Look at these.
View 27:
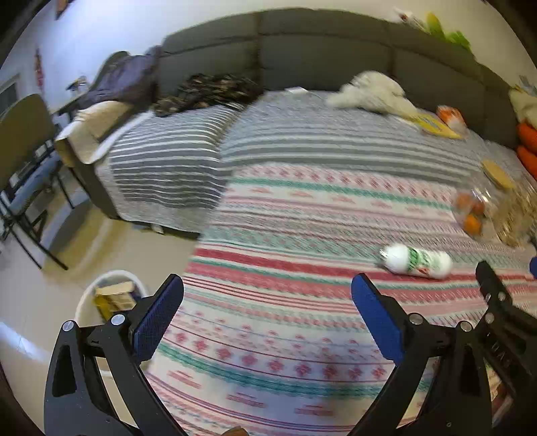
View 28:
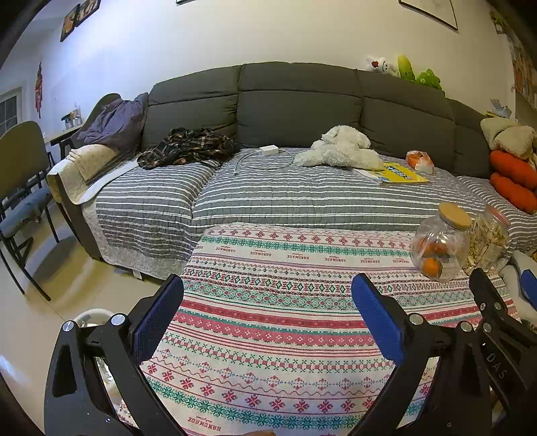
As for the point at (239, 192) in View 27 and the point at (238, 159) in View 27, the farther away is the point at (238, 159) in View 27.
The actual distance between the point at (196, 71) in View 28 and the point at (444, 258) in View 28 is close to 1.37 meters.
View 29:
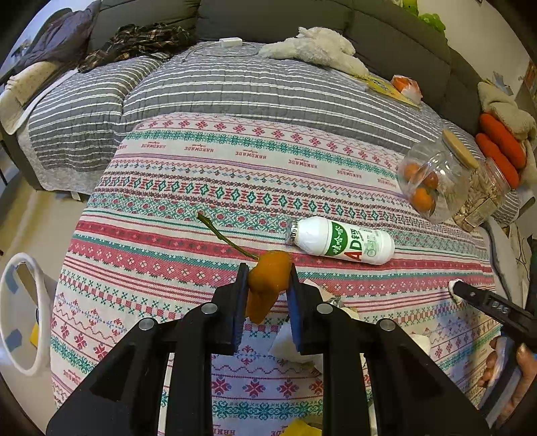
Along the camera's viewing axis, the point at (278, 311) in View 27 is 0.22 meters out.
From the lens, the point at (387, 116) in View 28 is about 0.77 meters away.
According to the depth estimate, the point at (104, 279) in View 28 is 0.69 meters from the camera.
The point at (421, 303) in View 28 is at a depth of 0.26 meters.
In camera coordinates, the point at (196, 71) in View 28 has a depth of 0.93 meters.
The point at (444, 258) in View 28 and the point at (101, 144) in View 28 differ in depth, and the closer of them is the point at (444, 258) in View 28.
